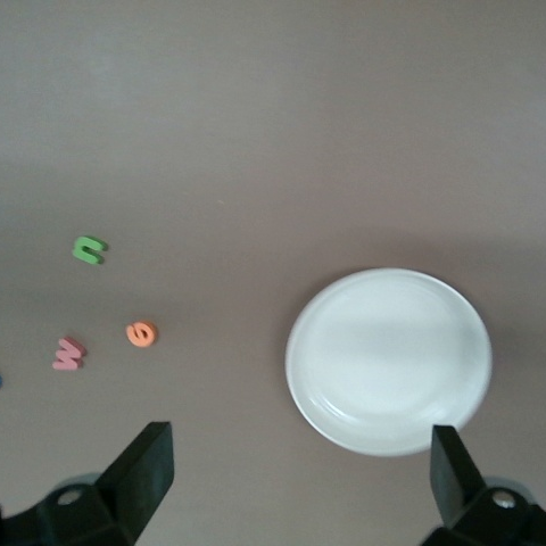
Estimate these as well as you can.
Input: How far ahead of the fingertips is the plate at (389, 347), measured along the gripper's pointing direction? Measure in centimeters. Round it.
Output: 28
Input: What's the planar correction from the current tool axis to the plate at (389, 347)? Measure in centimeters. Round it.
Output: 7 right, 5 down
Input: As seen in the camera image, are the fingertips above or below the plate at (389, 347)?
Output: below
